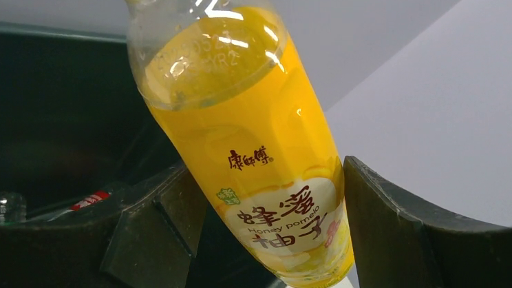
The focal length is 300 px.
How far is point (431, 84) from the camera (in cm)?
73.3
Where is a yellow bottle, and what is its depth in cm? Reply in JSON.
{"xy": [226, 87], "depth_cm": 8.5}
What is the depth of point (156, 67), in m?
0.088
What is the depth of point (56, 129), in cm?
32.6
